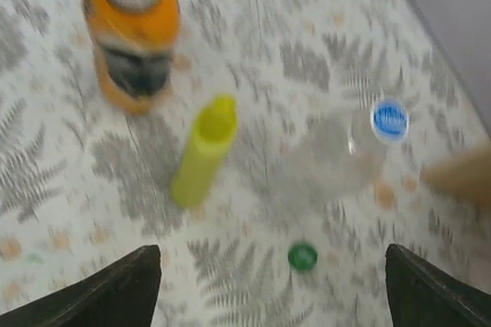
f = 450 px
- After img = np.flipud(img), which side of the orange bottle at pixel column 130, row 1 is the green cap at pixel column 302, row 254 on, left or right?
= right
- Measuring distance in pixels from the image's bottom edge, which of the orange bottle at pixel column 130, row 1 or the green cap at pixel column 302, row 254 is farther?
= the orange bottle
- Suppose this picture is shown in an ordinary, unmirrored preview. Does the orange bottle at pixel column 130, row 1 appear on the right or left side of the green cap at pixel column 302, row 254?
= left
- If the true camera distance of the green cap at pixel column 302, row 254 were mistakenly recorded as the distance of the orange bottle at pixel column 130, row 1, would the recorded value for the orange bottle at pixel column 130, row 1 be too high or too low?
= too high
